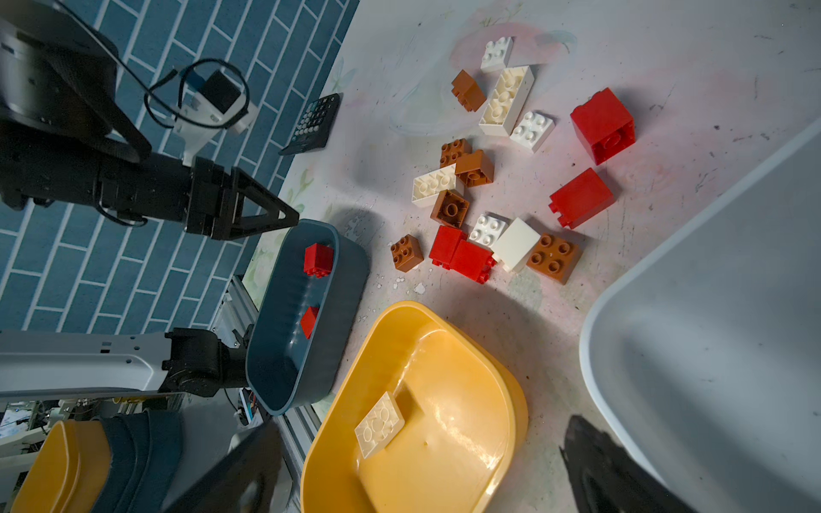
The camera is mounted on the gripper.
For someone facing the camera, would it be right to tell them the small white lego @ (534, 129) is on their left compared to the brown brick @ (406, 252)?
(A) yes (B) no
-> A
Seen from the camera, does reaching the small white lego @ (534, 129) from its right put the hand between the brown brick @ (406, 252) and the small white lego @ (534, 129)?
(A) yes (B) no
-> B
